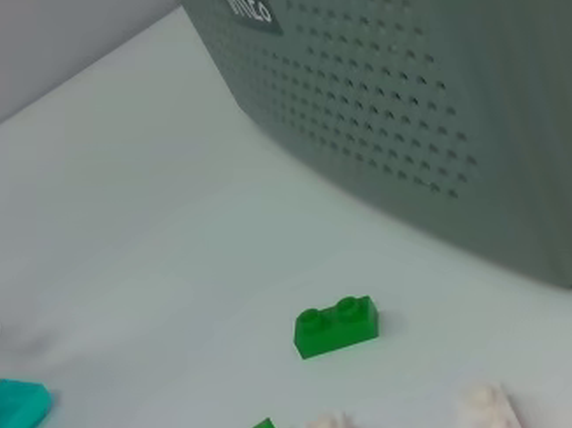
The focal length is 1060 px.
Under 40 cm from the camera, point (167, 262)? No.
How far away does point (271, 292) sit from the point where this was shot? Answer in cm. Leave out the unit. 46.3
distance from camera to point (309, 130)? Answer in cm. Leave out the unit. 47.8
Out of point (264, 258) and point (174, 25), which is closer in? point (264, 258)
Point (264, 258) is how far from point (271, 292)? Answer in cm. Leave out the unit. 2.8
Depth reading at point (543, 137)? Answer in cm. Leave out the unit. 32.6
Please report the distance between the lens and point (393, 355). Answer in cm. Leave out the unit. 39.4
